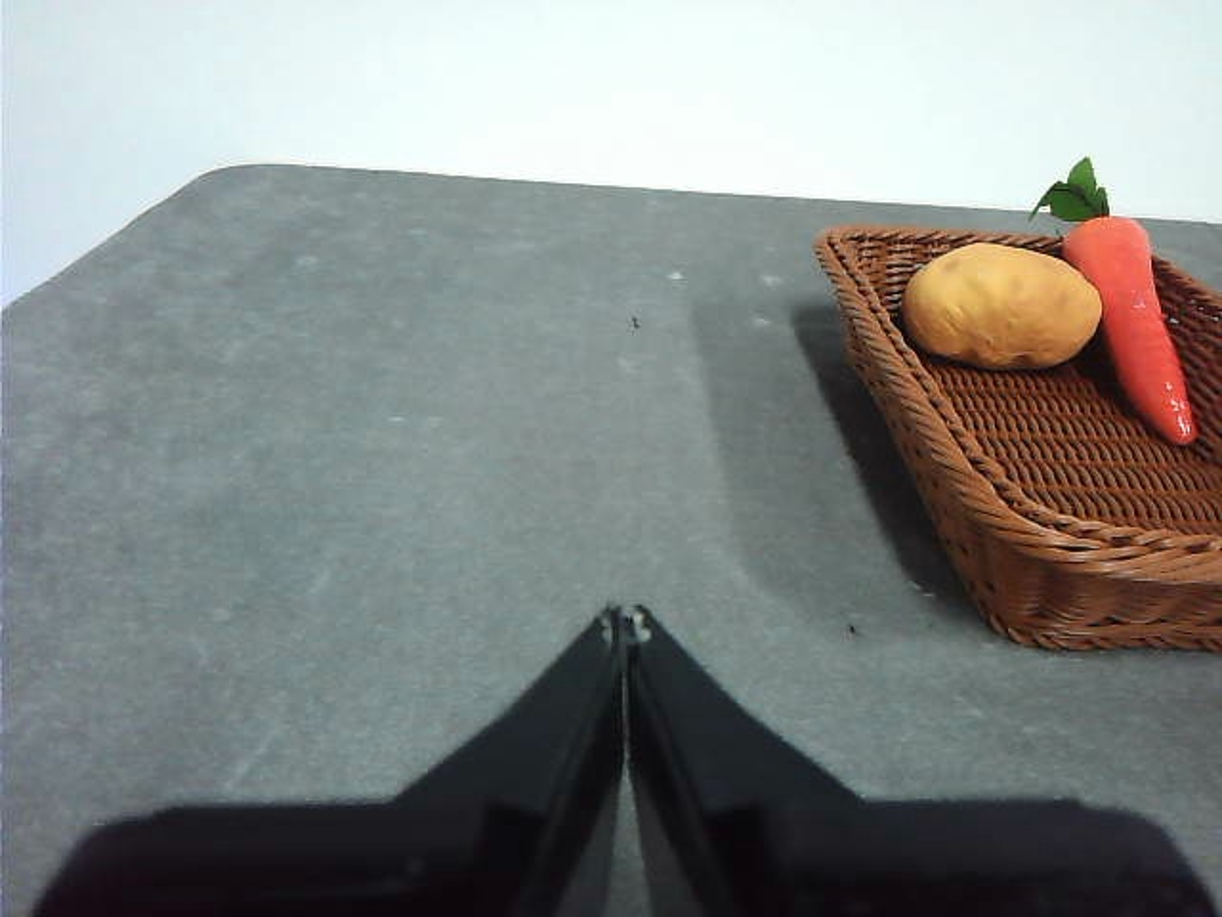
Please work out how wide the potato at column 990, row 306 is.
Options: 0.133 metres | 0.284 metres | 0.029 metres | 0.062 metres
0.062 metres
Which one's nearer, the basket at column 1079, row 524 or the potato at column 990, row 306?
Options: the potato | the basket
the basket
